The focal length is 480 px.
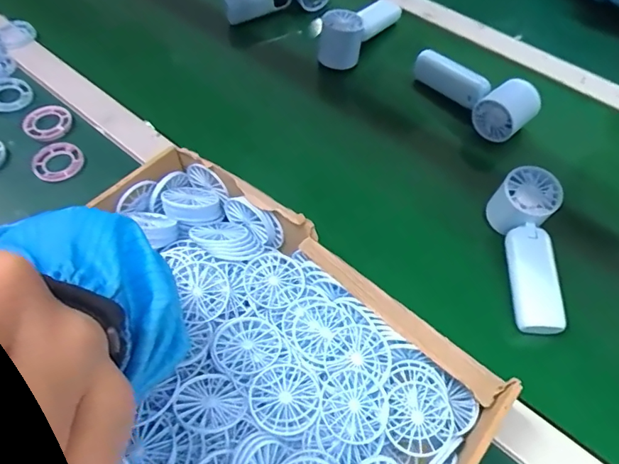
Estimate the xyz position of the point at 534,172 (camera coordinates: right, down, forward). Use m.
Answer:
(0.216, -0.057, 0.464)

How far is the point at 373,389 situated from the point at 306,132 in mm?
621

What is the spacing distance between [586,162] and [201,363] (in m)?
0.78

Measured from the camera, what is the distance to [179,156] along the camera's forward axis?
1.411 feet

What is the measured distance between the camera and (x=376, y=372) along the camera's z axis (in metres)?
0.36

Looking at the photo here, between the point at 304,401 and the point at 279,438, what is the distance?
2.9 cm

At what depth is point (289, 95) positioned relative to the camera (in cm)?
82.3

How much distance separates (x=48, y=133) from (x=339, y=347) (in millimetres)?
397

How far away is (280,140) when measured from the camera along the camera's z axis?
0.93m

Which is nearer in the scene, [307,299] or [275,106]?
[307,299]

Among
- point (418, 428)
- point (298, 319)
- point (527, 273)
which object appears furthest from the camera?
point (527, 273)

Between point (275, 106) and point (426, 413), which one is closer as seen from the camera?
point (426, 413)

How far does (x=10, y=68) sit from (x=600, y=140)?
887 millimetres

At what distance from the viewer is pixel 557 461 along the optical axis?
0.38 metres

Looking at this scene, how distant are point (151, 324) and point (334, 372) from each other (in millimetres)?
153

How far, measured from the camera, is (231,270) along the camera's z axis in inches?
16.06

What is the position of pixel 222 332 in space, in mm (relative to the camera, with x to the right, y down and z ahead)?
(-67, 78, 374)

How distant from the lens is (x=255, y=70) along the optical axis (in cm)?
78.6

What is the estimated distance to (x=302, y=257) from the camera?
41.9 cm

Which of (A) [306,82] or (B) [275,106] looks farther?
(B) [275,106]

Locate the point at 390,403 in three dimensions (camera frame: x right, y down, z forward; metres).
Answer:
(0.059, 0.125, 0.353)

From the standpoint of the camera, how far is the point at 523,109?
54.8 centimetres

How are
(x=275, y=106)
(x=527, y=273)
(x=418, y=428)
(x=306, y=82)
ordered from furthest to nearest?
(x=275, y=106)
(x=306, y=82)
(x=527, y=273)
(x=418, y=428)
